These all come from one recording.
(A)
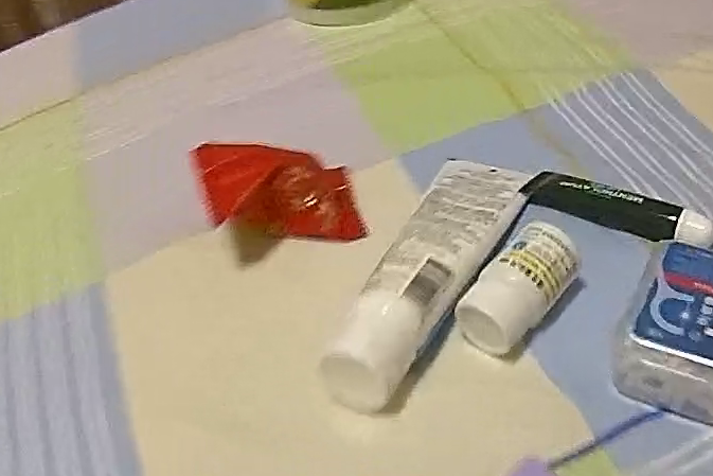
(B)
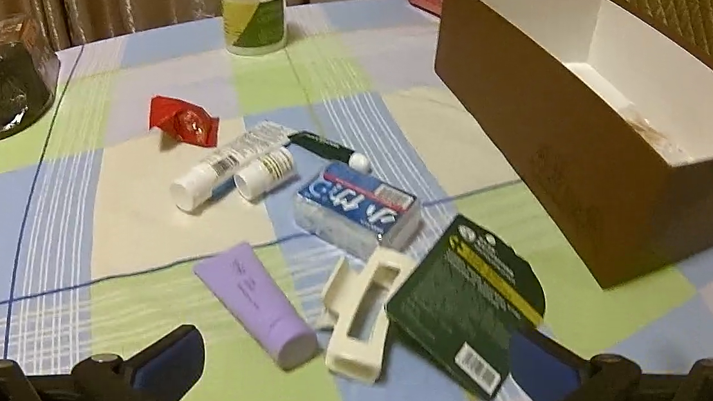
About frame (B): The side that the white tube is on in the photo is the left.
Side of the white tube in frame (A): right.
